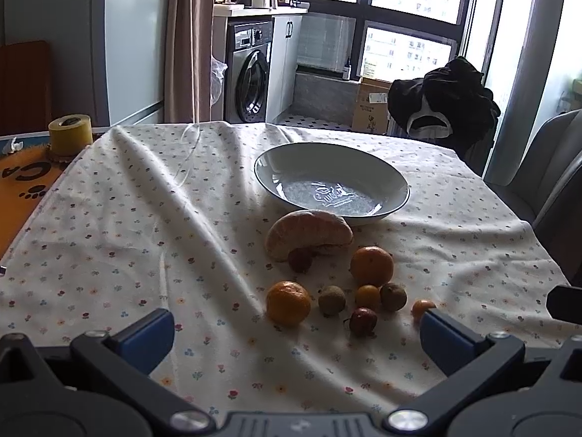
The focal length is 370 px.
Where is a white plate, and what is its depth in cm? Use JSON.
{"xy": [352, 183], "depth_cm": 54.4}
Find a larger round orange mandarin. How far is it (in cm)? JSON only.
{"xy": [288, 301], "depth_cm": 31.0}
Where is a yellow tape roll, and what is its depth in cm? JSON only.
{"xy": [71, 133], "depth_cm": 54.0}
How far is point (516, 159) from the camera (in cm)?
135.3
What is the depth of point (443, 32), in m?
2.526
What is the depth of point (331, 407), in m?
0.257
